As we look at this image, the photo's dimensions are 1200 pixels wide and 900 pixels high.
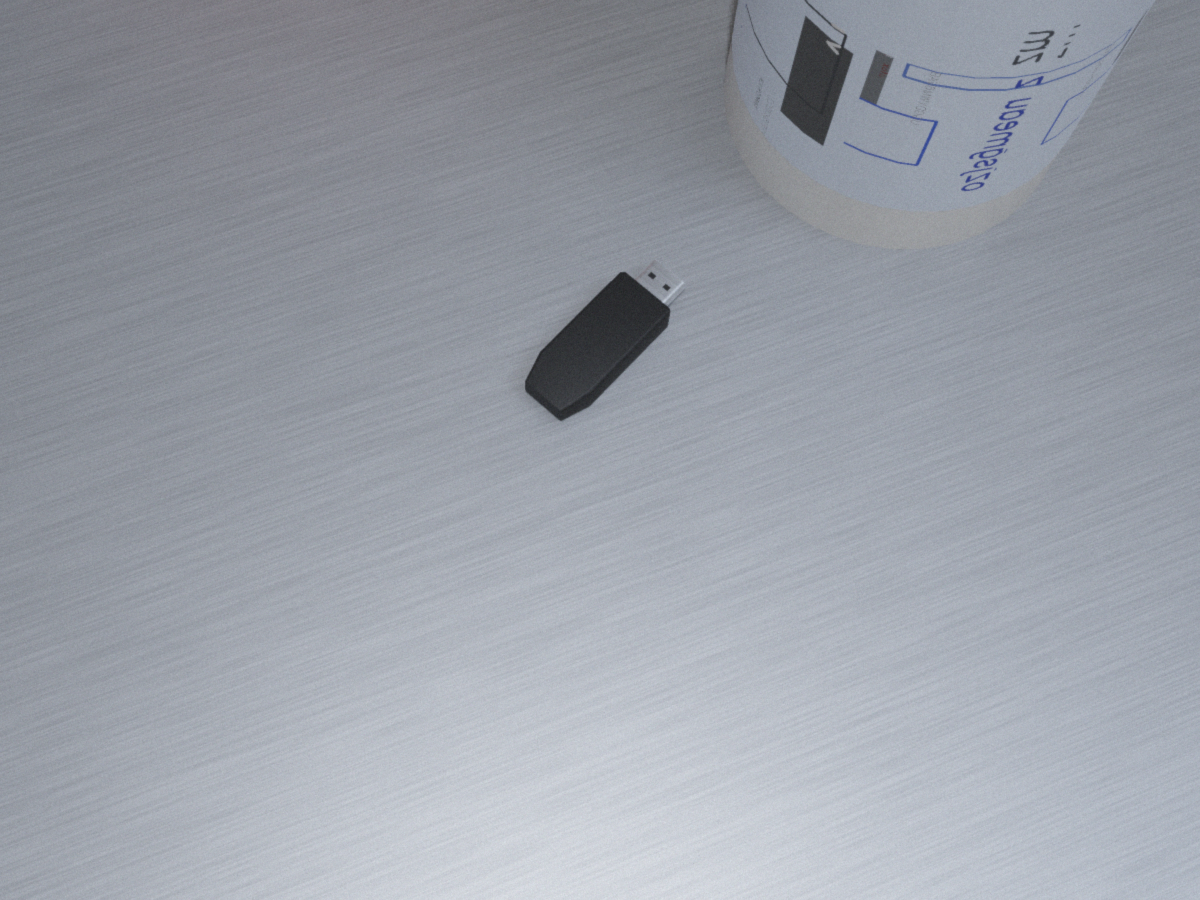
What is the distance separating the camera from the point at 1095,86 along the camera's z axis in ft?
0.79

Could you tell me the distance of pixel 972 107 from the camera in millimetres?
229

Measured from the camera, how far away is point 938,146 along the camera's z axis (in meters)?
0.24

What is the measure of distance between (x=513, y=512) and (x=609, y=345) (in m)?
0.04

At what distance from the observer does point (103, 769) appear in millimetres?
237

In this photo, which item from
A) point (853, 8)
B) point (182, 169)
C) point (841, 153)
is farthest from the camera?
point (182, 169)

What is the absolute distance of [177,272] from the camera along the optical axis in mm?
269

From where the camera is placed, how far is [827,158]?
0.25m

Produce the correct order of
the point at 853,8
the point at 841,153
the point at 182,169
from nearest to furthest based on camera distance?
the point at 853,8
the point at 841,153
the point at 182,169

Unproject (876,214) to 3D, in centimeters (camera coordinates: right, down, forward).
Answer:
(5.2, -4.4, 26.4)

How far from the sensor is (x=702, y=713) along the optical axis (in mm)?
243

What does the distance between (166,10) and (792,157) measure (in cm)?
13.3

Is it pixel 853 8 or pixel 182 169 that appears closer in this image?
pixel 853 8

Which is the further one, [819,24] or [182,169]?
[182,169]

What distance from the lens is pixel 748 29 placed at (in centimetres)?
25.3

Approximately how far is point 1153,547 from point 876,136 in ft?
0.30

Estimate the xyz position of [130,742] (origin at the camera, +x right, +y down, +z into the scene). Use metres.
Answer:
(-0.080, 0.050, 0.239)

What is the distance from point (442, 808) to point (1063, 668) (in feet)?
0.36

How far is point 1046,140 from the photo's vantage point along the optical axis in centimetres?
24.8

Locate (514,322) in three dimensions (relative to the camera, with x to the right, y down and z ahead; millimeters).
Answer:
(-16, -24, 267)

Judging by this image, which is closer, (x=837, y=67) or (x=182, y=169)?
(x=837, y=67)

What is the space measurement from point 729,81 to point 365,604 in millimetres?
124

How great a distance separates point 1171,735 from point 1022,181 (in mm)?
103
